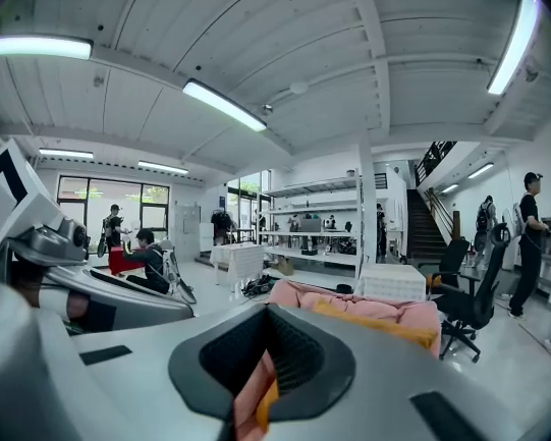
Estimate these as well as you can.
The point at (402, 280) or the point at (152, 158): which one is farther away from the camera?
The point at (152, 158) is deeper.
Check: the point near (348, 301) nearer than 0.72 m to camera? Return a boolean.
true
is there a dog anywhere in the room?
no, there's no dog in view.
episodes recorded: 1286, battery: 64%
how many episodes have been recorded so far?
1286 episodes
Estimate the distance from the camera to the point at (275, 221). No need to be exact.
I'd say 3.5 m.
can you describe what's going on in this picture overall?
it's a wide, curved view of a bright white workshop-like room with strip lights on the ceiling and a few people around the edges. there's a shelving unit in the middle, a staircase and black office chairs to the right, and big windows on the left. up close there's a grey gripper-like part with pink and orange fabric just beyond it.
